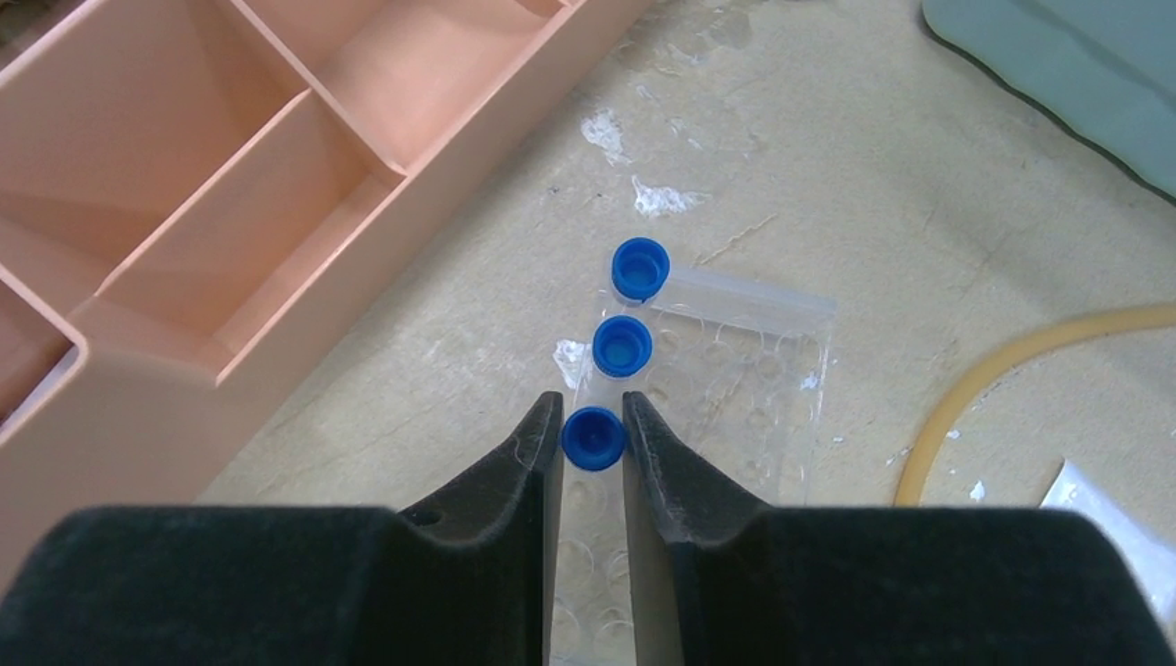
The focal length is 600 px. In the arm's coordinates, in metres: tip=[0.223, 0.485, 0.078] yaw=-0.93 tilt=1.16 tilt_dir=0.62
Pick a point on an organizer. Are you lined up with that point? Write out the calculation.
Organizer: at (390, 100)
Going straight down, the gripper lands at: (586, 433)
Gap right in the picture: about -0.068 m
Gap up in the picture: about 0.109 m
Picture right, in the arm's axes = (cos(yaw), sin(yaw)) = (cos(-0.93), sin(-0.93)) = (0.598, -0.802)
Picture up, in the arm's axes = (-sin(yaw), cos(yaw)) = (0.802, 0.598)
Move = gap right * picture right + gap up * picture up = -0.068 * (0.598, -0.802) + 0.109 * (0.802, 0.598) = (0.047, 0.120) m
Target = tip + move = (0.223, 0.485) + (0.047, 0.120) = (0.270, 0.605) m
Distance to move = sqrt(0.047^2 + 0.120^2) = 0.129 m
Lined up (within 0.02 m)? 0.129 >= 0.02, so no
